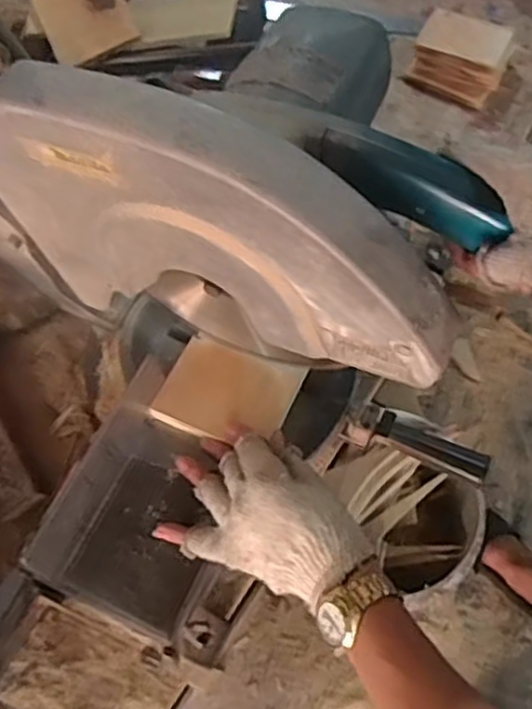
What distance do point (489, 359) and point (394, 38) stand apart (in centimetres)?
79.7

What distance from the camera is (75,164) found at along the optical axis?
0.438 m

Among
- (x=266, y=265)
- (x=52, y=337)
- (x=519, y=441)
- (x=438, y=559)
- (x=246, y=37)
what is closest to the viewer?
(x=266, y=265)

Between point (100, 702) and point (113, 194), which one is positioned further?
point (100, 702)

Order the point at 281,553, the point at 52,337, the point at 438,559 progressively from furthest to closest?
the point at 438,559 > the point at 52,337 > the point at 281,553

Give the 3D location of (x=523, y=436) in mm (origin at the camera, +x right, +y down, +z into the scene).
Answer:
(520, 164, 1427)

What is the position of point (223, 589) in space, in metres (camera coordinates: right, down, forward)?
(-0.036, 0.202, 0.633)

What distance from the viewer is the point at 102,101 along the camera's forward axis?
1.322 ft

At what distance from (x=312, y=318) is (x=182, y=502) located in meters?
0.213

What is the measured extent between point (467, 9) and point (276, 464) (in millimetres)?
677

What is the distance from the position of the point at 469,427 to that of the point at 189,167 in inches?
46.41

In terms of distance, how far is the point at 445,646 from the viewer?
1.269 m

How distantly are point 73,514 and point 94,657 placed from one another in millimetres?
132

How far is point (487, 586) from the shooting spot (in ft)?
4.308

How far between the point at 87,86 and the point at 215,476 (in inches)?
12.16

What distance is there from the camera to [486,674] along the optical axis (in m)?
1.247

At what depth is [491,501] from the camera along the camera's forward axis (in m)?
1.375

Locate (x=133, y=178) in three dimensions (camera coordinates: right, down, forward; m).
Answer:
(-0.078, -0.105, 0.422)

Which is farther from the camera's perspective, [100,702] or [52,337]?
[52,337]

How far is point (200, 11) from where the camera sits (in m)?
0.838

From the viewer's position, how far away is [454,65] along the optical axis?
0.818 m

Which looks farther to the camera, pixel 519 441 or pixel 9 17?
pixel 519 441

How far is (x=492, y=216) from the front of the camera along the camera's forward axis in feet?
1.438
